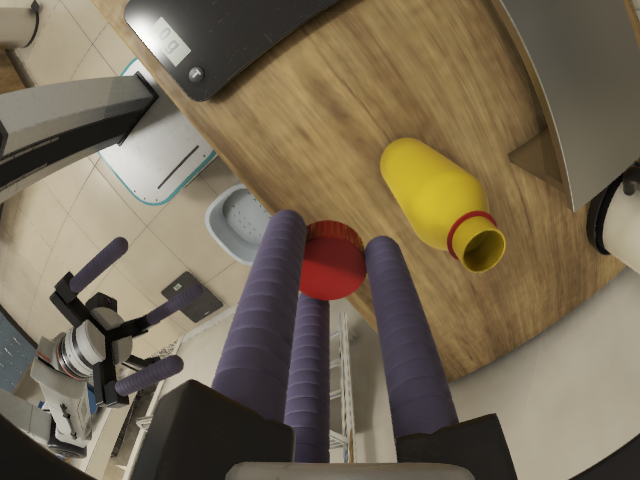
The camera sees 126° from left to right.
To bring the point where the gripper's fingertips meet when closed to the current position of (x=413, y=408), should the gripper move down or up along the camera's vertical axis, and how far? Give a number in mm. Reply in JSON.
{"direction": "down", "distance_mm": 33}

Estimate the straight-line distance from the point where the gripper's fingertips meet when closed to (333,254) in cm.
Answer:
1.6

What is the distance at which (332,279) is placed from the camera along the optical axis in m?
0.13

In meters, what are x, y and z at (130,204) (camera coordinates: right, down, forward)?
(-0.989, -0.185, 1.289)

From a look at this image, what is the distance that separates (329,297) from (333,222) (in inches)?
1.41

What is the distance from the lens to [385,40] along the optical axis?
0.804 feet

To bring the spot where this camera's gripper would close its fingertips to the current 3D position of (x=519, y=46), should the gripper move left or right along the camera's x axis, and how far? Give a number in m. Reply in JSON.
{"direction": "right", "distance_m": 0.137}

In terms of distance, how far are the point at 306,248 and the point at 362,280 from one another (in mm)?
30

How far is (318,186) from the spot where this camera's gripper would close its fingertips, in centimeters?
20.0

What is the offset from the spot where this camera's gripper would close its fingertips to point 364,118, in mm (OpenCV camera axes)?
(44, -136, 148)

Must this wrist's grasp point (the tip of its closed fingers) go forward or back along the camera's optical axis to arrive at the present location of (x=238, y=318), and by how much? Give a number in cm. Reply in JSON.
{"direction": "back", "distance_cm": 7.2}

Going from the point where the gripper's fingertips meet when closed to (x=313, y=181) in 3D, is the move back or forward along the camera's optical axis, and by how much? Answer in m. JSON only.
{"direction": "forward", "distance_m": 0.185}

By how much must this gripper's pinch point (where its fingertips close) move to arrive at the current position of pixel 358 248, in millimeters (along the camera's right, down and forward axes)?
(13, -4, -17)

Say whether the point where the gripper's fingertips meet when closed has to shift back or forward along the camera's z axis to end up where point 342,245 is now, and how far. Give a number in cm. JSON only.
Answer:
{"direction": "back", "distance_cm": 1.9}

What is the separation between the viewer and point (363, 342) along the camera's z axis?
2.668ft

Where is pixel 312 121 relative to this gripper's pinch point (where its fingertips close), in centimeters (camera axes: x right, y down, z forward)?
(-1.2, -13.3, 15.1)

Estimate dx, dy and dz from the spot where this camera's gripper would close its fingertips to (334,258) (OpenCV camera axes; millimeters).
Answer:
(3, 1, -15)

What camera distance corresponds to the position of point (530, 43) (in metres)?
0.13

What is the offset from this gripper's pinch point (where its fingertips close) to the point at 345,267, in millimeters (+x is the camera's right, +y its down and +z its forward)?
(8, 5, -13)

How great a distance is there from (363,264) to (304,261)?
1.02 inches
